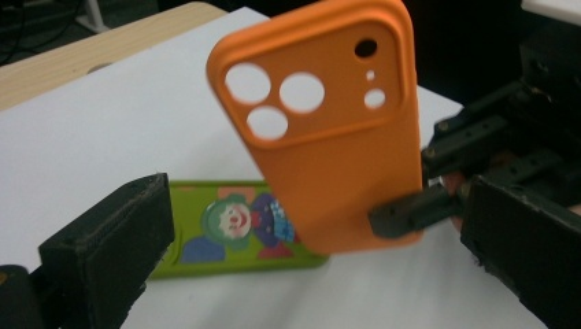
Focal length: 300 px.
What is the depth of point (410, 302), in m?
0.221
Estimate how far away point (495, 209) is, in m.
0.075
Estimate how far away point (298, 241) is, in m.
0.223
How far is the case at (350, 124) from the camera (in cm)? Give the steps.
True size ≈ 7.3 cm
Edges: (239, 133), (418, 120)
Size in pixels = √((418 − 239)² + (133 − 120)²) = 179 px
Depth = focal length × true size / size in pixels = 300 × 7.3 / 179 = 12.2 cm
